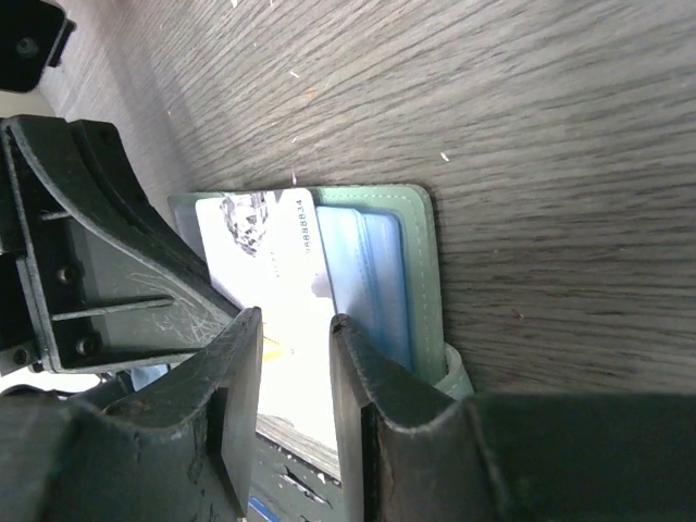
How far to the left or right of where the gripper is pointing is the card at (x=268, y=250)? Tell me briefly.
It's 1.0 centimeters left.
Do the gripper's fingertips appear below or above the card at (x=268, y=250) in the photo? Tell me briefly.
The gripper's fingertips appear below the card at (x=268, y=250) in the photo.
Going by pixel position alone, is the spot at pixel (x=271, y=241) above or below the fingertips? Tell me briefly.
In the frame, the spot at pixel (x=271, y=241) is above the fingertips.
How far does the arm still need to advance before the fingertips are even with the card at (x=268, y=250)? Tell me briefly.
2.8 centimeters along the approach axis.
